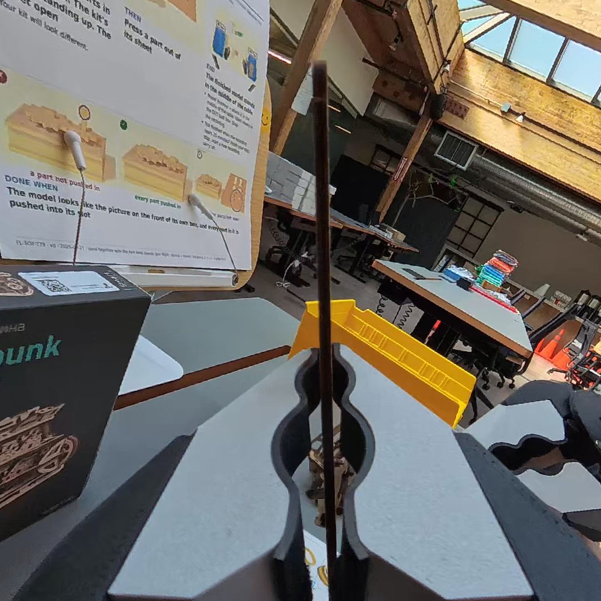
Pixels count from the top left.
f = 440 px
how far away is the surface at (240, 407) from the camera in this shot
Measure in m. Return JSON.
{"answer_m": 0.102}
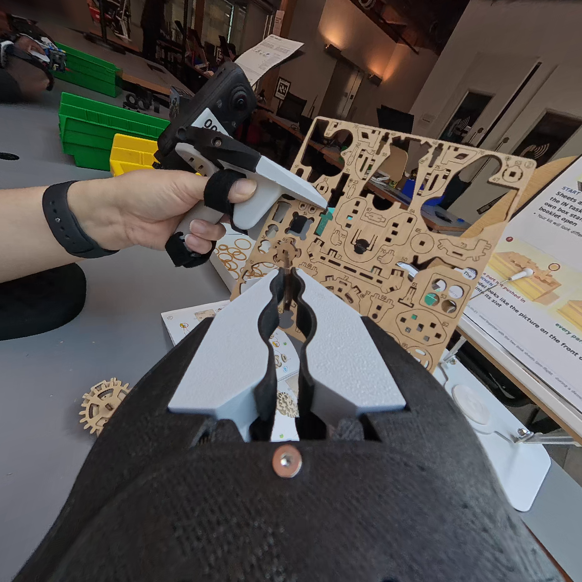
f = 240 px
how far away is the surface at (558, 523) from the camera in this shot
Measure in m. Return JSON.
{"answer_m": 0.302}
